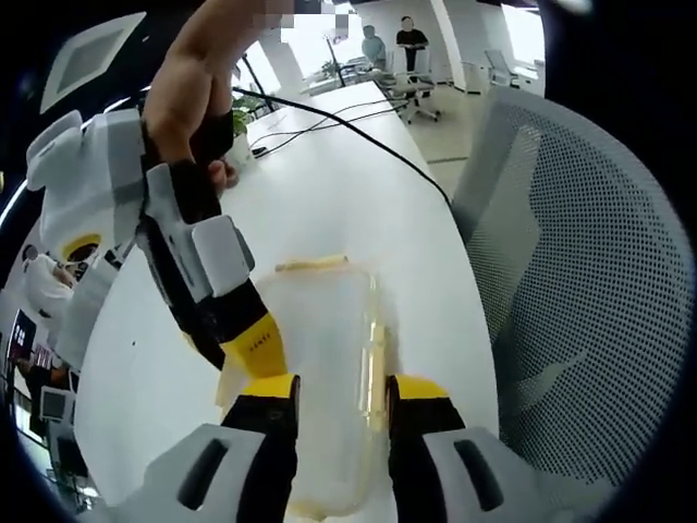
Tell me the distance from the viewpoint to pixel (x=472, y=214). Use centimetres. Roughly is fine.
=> About 25 centimetres from the camera.
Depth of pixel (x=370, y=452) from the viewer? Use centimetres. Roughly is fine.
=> Pixel (x=370, y=452) sits about 14 centimetres away.
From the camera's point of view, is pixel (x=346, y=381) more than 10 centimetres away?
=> Yep.
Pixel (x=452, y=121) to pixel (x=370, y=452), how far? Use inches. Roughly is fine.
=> I'd say 129 inches.
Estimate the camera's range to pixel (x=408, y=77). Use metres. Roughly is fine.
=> 2.01 metres or so.
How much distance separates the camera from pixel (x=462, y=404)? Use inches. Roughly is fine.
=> Maybe 6 inches.
